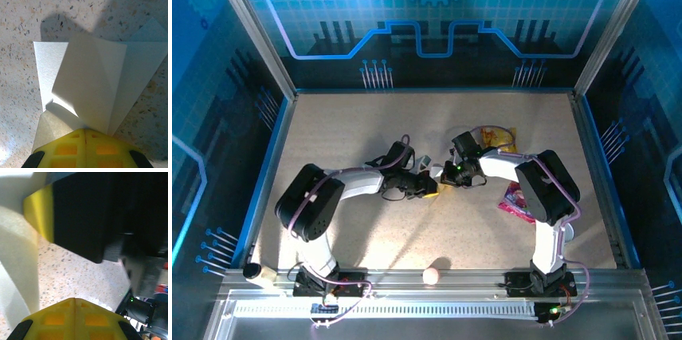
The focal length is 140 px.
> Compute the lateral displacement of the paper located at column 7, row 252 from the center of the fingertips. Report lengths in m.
Left: 0.050 m.
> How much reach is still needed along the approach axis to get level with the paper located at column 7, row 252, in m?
0.021 m.
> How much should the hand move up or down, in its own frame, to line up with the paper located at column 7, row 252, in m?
Up: 0.030 m.
